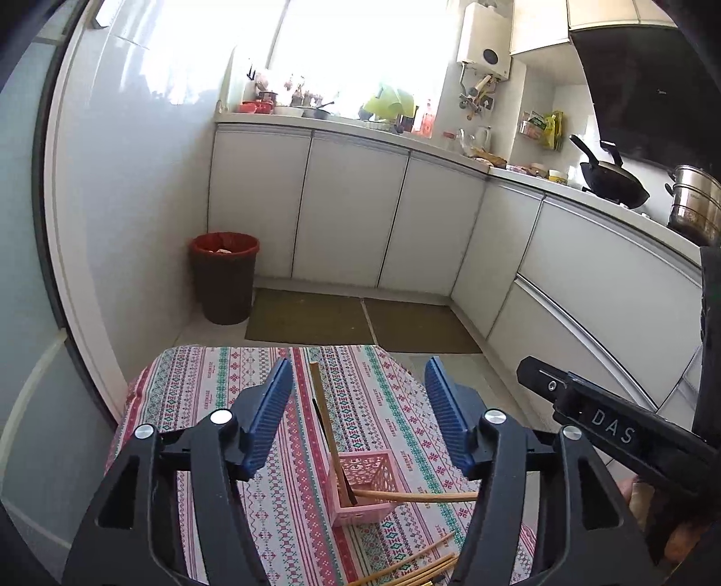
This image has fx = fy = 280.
<question>What depth does the camera see the spot at (207, 231) at in centimeters?</question>
<answer>105.3 centimeters</answer>
<question>What depth does the camera see the spot at (343, 512) at in centimeters?</question>
<answer>21.6 centimeters</answer>
<question>What depth does the camera see the spot at (162, 286) at in centimeters?</question>
<answer>69.2 centimeters</answer>
<question>What depth does the camera see the spot at (268, 277) at in centimeters?</question>
<answer>121.7 centimeters</answer>
<question>What depth does the camera see the spot at (303, 337) at in centimeters?</question>
<answer>102.8 centimeters</answer>
<question>What depth does the camera see the spot at (377, 400) at in centimeters?</question>
<answer>49.4 centimeters</answer>
<question>How far does the spot at (400, 90) lie from the point of view of this shot in centimeters?</question>
<answer>112.5 centimeters</answer>
